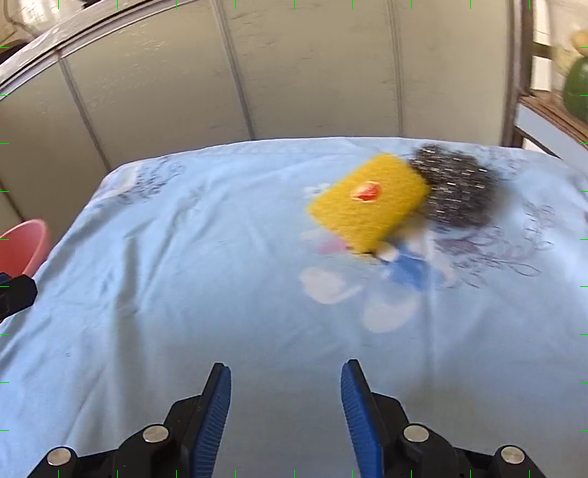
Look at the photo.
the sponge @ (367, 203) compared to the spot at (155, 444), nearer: The spot at (155, 444).
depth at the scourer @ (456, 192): 21.2 centimetres.
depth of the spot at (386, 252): 21.7 centimetres.
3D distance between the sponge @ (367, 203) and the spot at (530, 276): 12.1 centimetres.
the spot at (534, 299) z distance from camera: 16.5 centimetres.
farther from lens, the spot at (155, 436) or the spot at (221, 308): The spot at (221, 308).
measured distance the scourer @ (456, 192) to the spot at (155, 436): 22.2 centimetres.
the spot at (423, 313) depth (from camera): 17.6 centimetres.
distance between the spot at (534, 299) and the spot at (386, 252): 10.4 centimetres.
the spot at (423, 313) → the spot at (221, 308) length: 12.2 centimetres.
